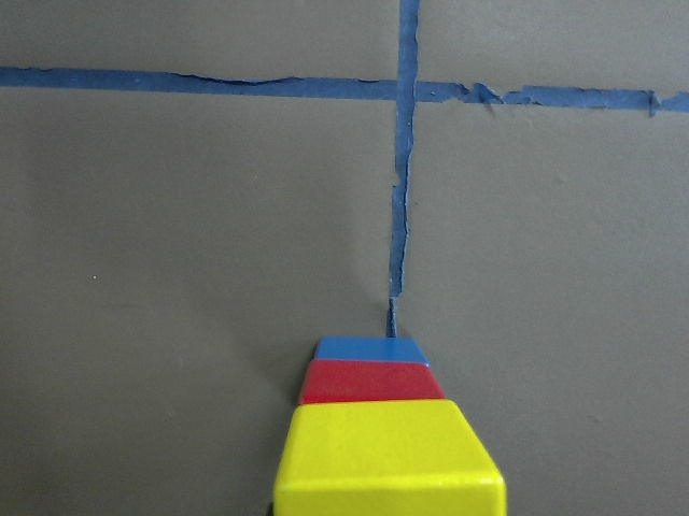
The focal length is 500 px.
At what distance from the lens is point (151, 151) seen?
0.828 feet

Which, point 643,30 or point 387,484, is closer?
point 387,484

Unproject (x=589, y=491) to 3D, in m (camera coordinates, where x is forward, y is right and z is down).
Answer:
(0.264, 0.129, 0.122)

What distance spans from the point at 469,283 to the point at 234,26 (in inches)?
6.91

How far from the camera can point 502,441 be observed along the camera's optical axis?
0.860ft

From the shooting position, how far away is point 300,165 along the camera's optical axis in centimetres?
25.3

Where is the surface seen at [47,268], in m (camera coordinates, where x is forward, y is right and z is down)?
(0.256, -0.152, 0.004)

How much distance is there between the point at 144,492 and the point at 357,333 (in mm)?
140

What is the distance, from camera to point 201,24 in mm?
249

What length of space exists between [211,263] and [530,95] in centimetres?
18.2

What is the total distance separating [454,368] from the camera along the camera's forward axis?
10.23 inches

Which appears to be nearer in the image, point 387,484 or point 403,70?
point 387,484

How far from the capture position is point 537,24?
0.249 metres

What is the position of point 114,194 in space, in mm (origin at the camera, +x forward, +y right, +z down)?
(254, -117, -34)

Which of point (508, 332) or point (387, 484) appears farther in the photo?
point (508, 332)

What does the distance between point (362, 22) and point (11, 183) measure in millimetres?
195

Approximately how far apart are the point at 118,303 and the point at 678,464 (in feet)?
1.002

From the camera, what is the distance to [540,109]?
25.2 centimetres

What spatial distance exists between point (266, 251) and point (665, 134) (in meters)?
0.211

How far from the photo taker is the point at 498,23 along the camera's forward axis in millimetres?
249

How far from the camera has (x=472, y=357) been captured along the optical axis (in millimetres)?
260
